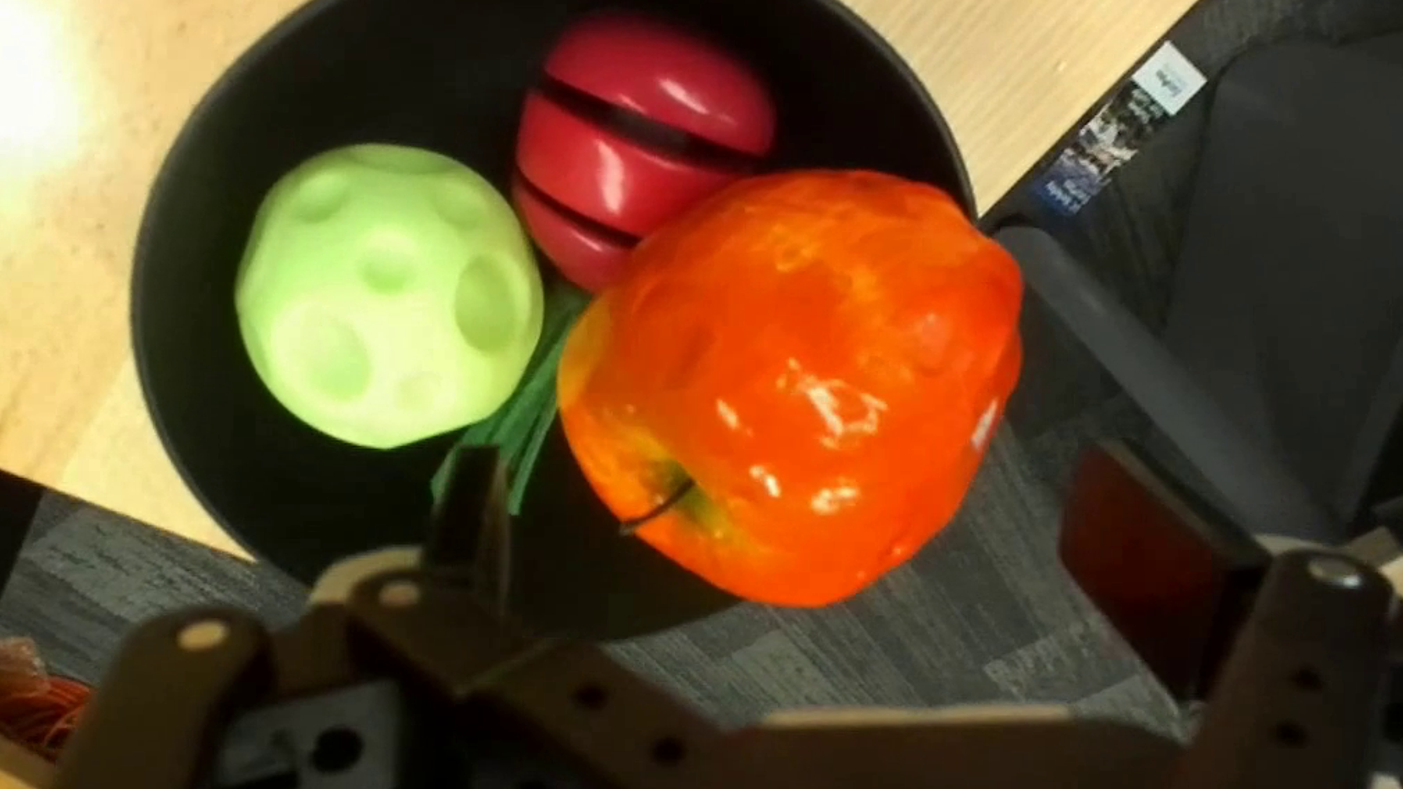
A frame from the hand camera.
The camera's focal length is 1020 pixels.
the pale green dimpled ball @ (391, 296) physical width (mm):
70
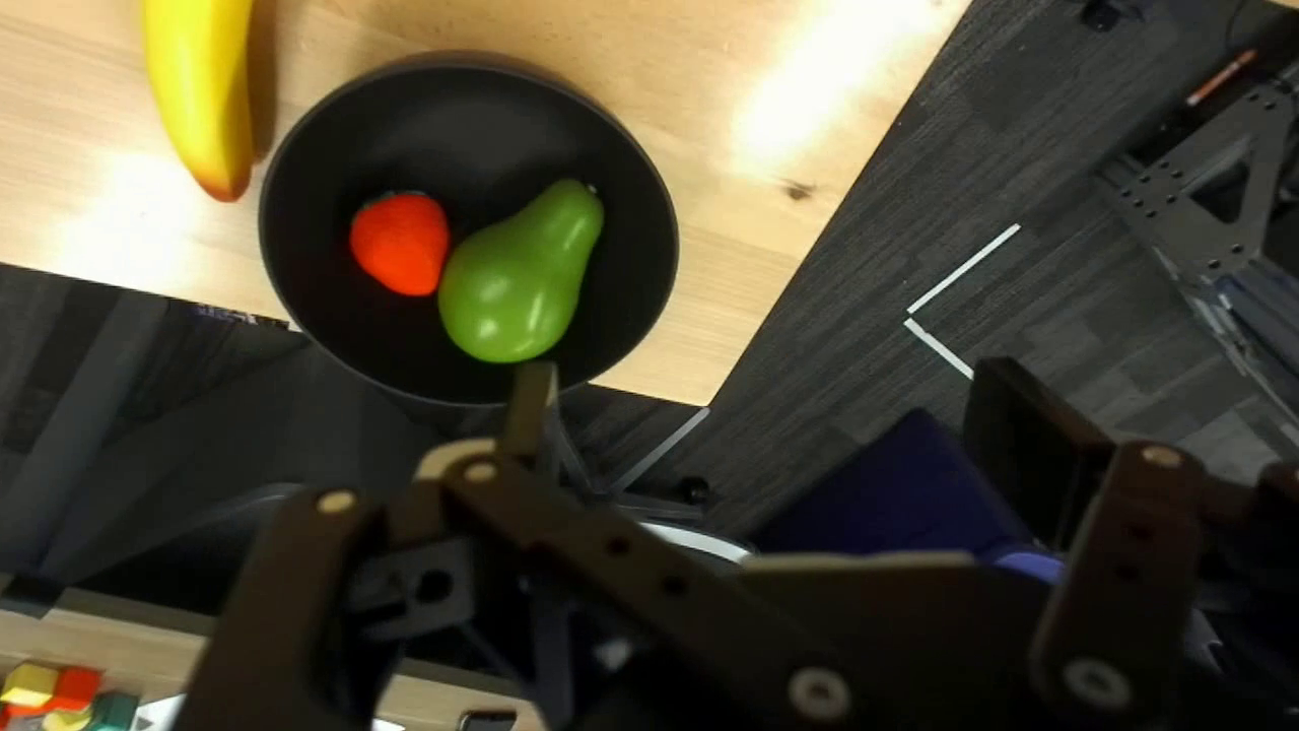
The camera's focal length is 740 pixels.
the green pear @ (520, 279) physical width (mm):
64
